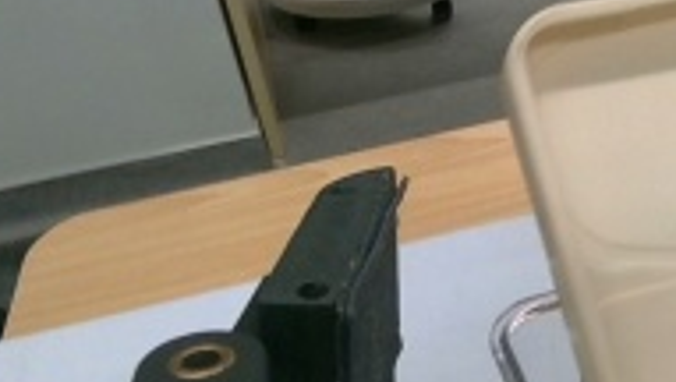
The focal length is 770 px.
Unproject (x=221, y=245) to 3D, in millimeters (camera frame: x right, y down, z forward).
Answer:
(-47, 23, 335)

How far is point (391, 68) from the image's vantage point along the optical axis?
1.714 m

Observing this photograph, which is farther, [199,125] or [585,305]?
[199,125]

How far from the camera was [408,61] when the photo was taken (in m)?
1.728

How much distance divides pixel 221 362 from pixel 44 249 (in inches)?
12.14

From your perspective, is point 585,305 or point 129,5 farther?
point 129,5

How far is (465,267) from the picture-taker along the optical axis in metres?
0.271

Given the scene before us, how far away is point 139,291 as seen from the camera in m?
0.321

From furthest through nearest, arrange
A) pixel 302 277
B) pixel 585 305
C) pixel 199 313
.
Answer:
1. pixel 199 313
2. pixel 585 305
3. pixel 302 277

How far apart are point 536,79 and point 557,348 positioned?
2.19 inches

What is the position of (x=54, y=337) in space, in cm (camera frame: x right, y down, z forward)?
(-9.3, 5.0, 28.0)

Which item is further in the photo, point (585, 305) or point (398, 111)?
point (398, 111)

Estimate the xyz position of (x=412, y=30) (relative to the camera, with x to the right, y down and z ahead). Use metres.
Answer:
(0.184, -0.389, 1.848)

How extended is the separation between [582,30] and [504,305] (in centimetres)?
12.2

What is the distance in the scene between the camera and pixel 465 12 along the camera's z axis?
73.46 inches

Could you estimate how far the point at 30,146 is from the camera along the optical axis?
1.408 metres

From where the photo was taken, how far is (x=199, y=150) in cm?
145.4

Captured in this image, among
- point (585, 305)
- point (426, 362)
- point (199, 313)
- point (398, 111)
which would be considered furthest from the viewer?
point (398, 111)

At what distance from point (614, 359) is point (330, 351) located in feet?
0.288

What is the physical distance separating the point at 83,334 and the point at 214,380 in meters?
0.225

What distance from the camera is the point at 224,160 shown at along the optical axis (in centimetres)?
144.9

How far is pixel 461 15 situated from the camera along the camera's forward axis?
1859 millimetres

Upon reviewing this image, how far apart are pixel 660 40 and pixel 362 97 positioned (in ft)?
4.912
